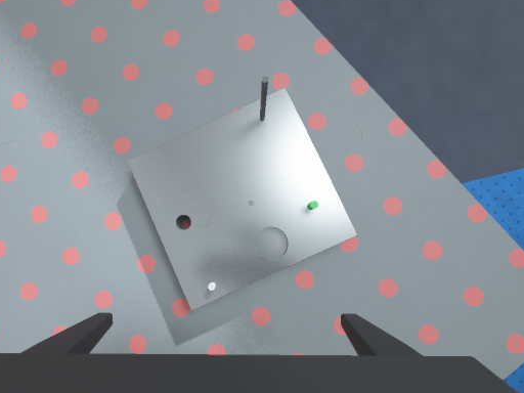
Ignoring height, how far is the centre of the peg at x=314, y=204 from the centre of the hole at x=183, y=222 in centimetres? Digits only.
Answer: 11.4
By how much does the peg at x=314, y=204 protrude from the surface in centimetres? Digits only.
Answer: 1.4
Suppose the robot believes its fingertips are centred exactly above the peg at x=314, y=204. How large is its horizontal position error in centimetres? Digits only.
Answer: 9.0
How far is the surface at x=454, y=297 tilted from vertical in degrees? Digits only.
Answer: 90
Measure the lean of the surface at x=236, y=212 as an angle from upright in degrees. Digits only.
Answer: 90
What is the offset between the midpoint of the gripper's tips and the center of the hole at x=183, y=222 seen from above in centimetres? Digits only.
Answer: 7.0
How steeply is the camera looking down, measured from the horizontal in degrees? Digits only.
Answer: 83
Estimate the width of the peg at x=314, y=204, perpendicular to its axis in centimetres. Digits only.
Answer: 0.7
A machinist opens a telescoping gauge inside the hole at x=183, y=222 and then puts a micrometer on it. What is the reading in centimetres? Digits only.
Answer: 1.4
